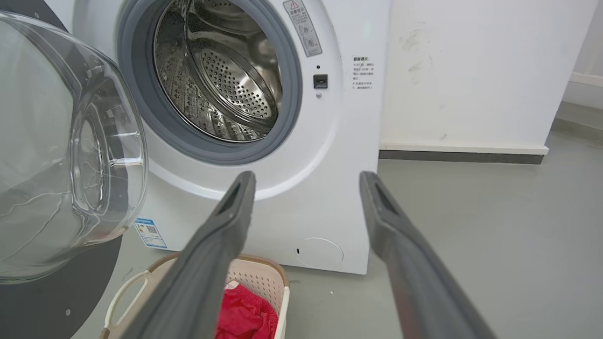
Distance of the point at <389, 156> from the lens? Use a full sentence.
Seen from the camera, the point at <389, 156> lies at a depth of 1.088 m.
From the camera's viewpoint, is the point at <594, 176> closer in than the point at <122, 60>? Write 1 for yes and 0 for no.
0
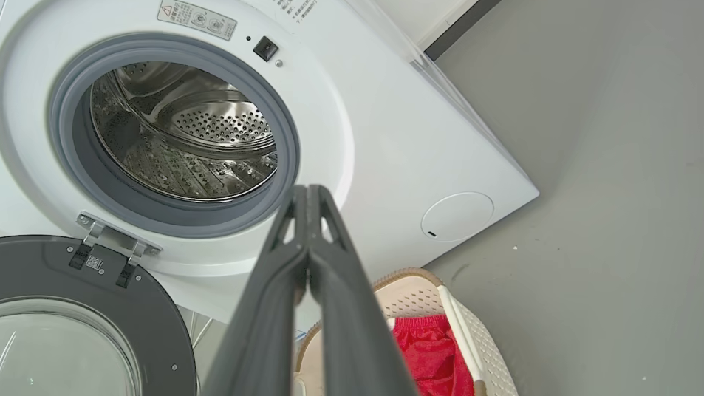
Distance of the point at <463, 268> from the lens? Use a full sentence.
Seen from the camera, the point at <463, 268> lies at a depth of 0.670 m.
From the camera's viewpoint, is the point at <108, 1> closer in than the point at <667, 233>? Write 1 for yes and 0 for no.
1
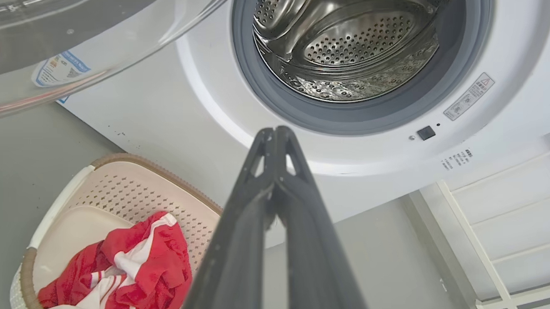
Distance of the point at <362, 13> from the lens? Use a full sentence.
Seen from the camera, the point at <362, 13> lies at a depth of 0.727 m.
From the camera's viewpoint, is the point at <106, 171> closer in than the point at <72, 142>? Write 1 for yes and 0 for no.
1
